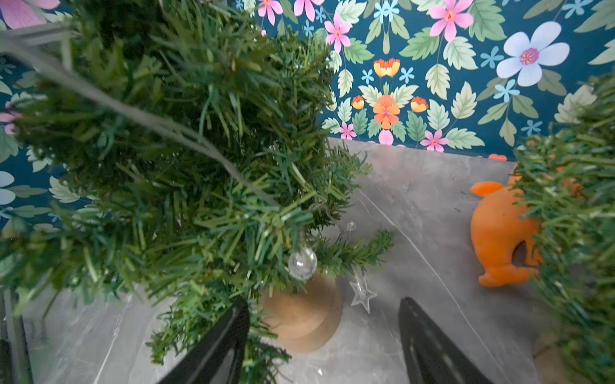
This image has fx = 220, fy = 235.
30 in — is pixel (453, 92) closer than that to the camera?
yes
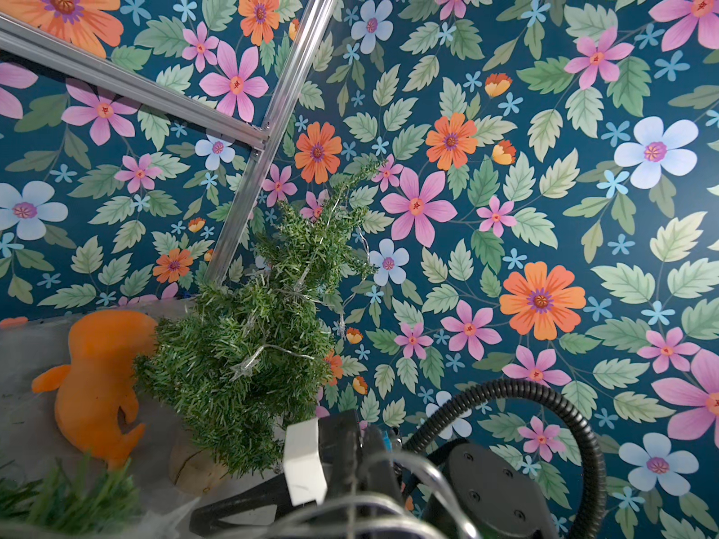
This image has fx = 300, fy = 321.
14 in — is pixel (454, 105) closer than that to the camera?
no
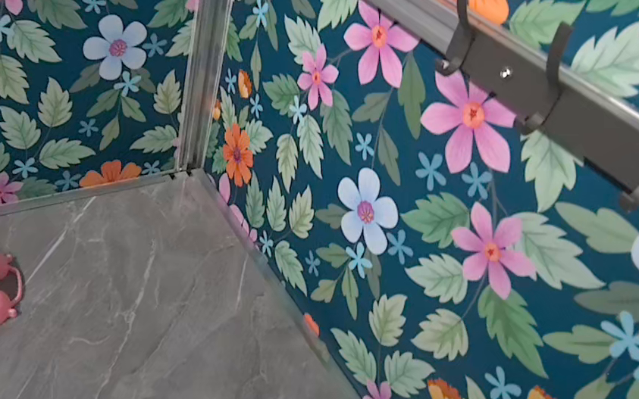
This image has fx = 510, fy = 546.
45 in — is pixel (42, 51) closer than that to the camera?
yes
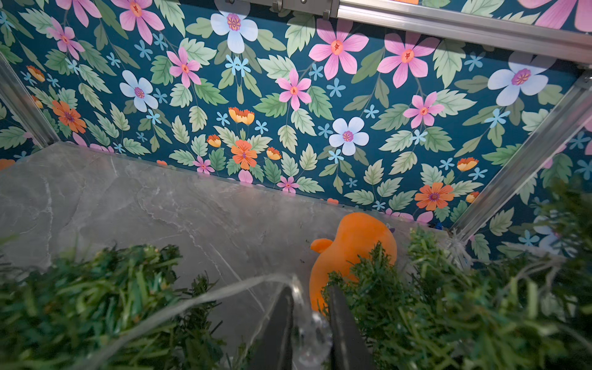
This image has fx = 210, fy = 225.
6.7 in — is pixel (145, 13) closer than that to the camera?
no
